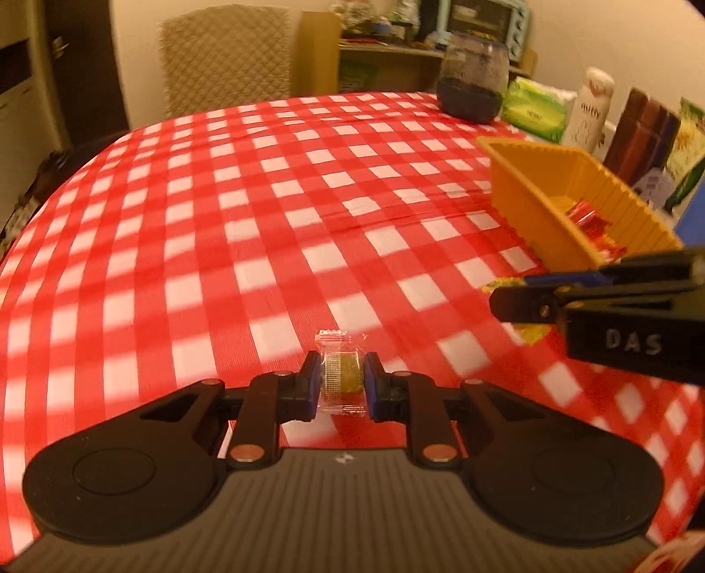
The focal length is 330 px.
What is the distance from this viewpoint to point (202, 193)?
0.305 meters

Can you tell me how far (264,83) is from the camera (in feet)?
3.083

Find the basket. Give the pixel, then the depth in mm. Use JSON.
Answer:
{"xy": [528, 206], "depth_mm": 252}

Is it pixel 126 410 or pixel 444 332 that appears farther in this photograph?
pixel 444 332

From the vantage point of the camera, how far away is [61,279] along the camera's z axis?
21.2 cm

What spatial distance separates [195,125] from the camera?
435mm

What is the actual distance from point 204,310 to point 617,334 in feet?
0.738

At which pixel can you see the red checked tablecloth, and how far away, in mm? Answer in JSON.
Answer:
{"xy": [273, 229], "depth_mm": 269}

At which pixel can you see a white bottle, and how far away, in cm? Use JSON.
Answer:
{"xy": [591, 109], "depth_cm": 39.0}

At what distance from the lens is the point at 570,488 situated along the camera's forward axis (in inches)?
1.58

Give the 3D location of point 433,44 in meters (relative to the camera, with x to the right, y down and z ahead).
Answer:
(0.333, -0.863, 0.956)

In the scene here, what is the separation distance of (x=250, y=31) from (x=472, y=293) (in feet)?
3.470

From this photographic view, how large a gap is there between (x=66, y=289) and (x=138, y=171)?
192 mm

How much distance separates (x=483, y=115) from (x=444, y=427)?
0.573 meters

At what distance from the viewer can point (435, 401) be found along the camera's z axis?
82 mm

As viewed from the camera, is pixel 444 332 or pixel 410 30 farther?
pixel 410 30

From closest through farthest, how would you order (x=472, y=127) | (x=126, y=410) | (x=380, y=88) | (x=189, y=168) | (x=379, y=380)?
(x=379, y=380)
(x=126, y=410)
(x=189, y=168)
(x=472, y=127)
(x=380, y=88)

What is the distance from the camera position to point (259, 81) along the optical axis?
3.050 feet

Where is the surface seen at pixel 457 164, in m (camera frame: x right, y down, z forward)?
(0.144, -0.144, 0.381)

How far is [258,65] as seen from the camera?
0.891m

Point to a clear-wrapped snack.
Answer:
(340,380)
